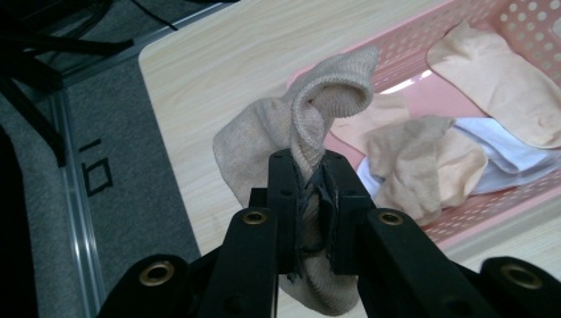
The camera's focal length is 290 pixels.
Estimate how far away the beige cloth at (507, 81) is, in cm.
36.6
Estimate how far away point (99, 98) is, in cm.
121.8
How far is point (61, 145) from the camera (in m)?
1.164
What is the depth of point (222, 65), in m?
0.413
